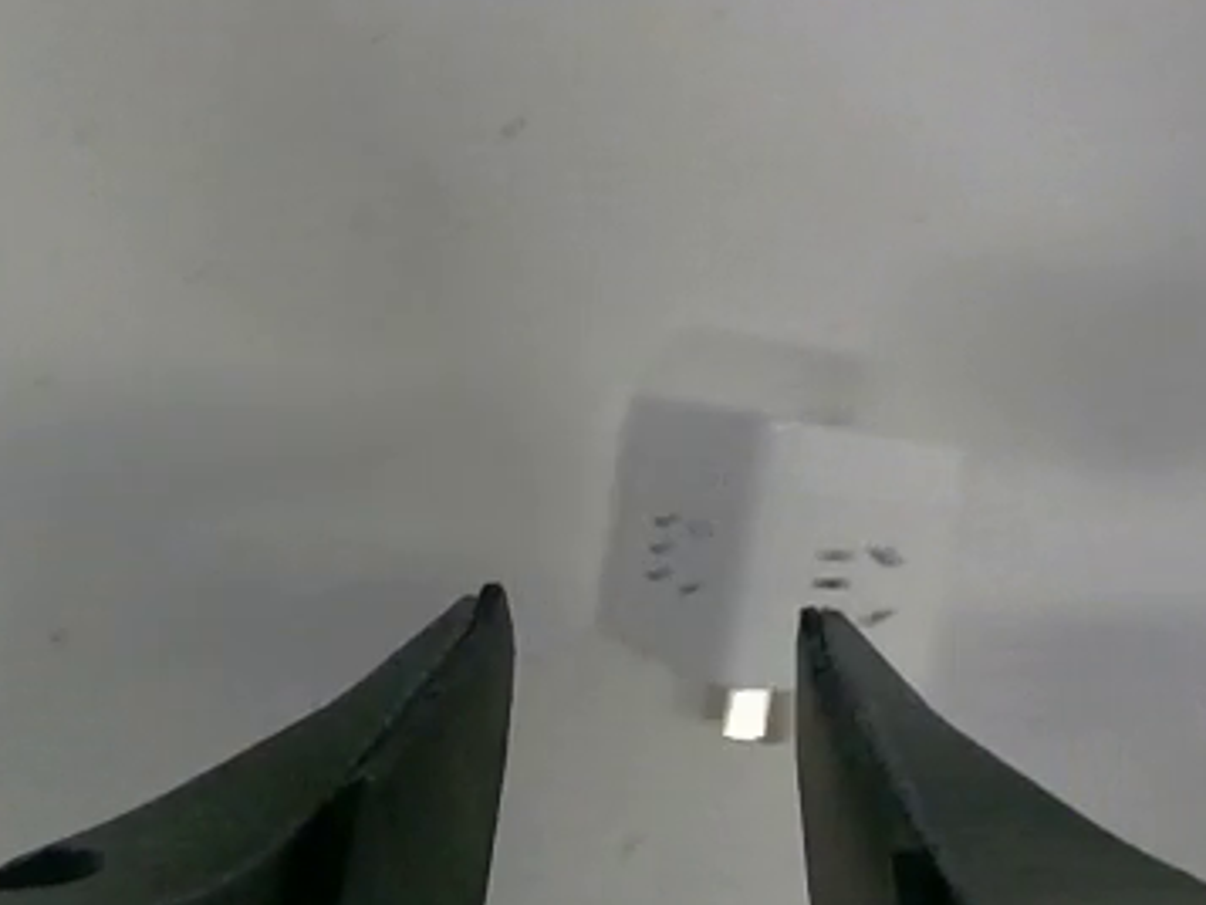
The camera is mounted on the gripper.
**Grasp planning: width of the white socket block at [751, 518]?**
5.7 centimeters

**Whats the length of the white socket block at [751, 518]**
8.2 centimeters

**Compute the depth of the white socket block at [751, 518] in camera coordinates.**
28.1 centimeters

